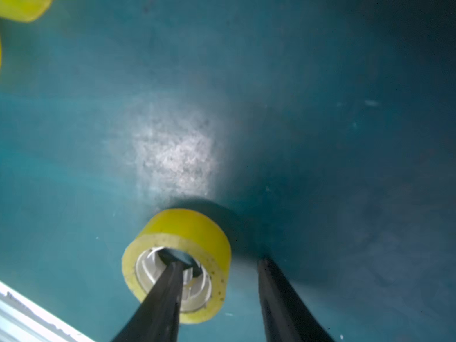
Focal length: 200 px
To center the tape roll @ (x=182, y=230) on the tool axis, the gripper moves 0.01 m left and 0.03 m up.
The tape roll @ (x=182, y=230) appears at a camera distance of 0.08 m.
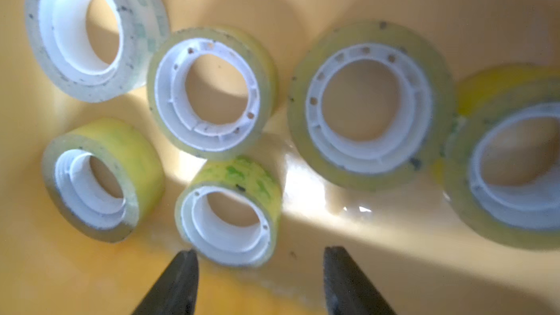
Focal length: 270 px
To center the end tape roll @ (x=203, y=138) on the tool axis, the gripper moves 0.02 m left and 0.05 m up.
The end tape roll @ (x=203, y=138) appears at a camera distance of 0.09 m.
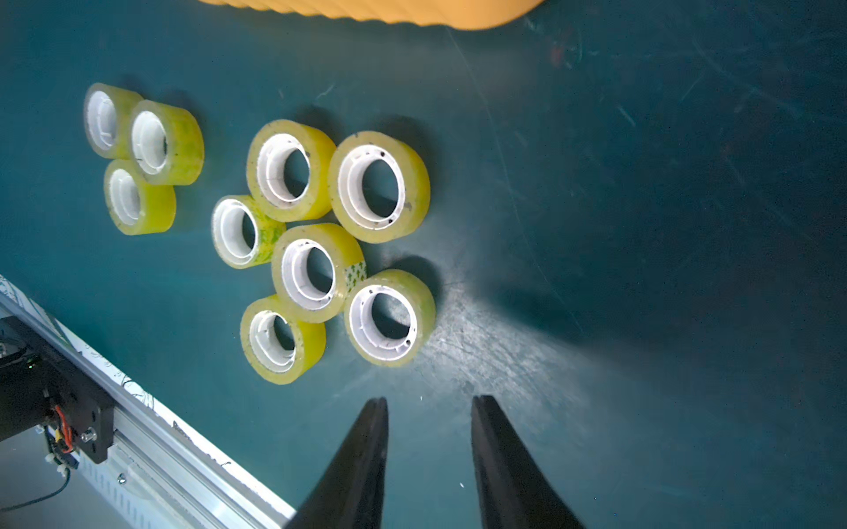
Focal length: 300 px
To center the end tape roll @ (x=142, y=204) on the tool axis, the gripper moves 0.19 m left and 0.03 m up.
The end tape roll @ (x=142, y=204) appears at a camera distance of 0.20 m.
